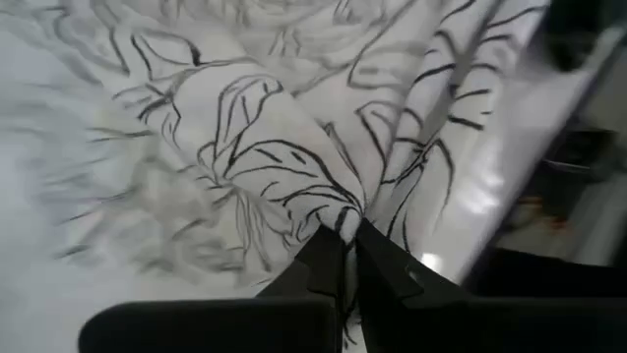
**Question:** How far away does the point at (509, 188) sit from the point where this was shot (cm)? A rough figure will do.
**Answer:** approximately 33 cm

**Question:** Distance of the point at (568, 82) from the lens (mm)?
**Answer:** approximately 334 mm

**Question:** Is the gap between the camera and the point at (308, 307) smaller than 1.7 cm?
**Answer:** no

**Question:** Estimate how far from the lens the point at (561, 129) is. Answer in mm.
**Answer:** approximately 332 mm

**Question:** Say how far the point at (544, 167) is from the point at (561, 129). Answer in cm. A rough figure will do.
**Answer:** approximately 5 cm

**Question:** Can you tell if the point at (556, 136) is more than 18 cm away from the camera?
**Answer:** yes

